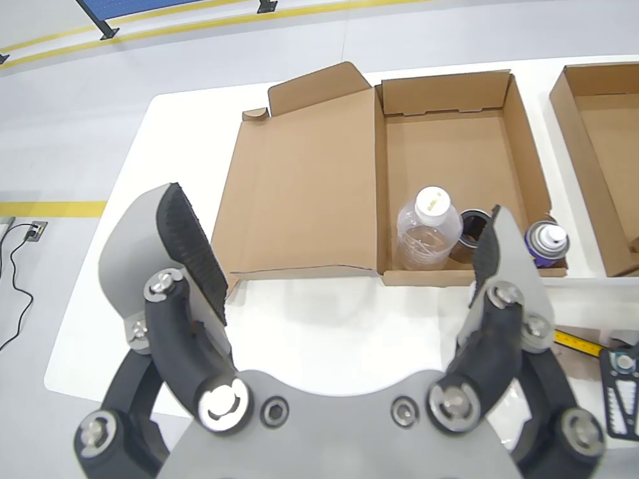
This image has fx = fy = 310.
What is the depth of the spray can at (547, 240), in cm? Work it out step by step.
Physical size: about 4.7 cm
Edges: (538, 221), (557, 262)
Apparent size = sqrt((557 - 538)^2 + (262 - 221)^2) = 45 px
Distance from the camera = focal length * physical size / apparent size = 310 * 4.7 / 45 = 32.4 cm
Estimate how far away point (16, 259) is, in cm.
146.5
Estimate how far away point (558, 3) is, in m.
1.800
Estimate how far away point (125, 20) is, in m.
2.456
